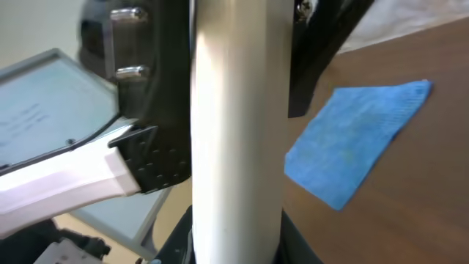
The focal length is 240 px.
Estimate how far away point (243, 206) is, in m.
0.06
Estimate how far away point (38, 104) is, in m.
0.77
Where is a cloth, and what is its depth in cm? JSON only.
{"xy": [341, 144], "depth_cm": 55.5}
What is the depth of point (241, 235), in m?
0.06
